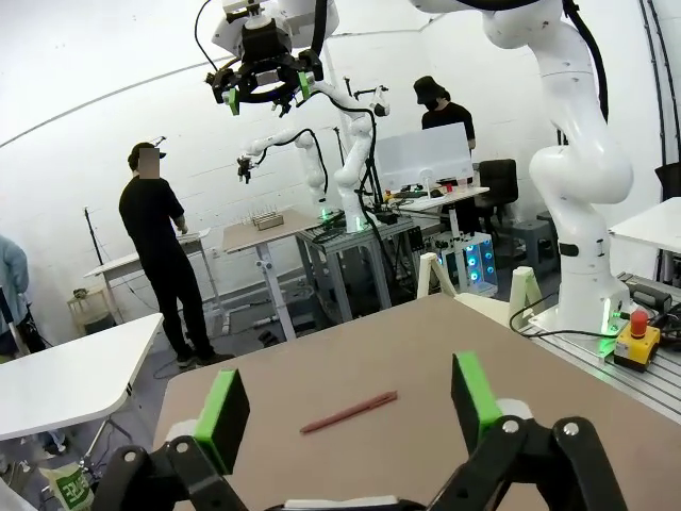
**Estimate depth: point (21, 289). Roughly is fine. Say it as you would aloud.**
One hundred eighty-six centimetres

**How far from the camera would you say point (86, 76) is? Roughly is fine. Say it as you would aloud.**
Three hundred thirteen centimetres

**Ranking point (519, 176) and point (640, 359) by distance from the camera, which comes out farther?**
Point (519, 176)

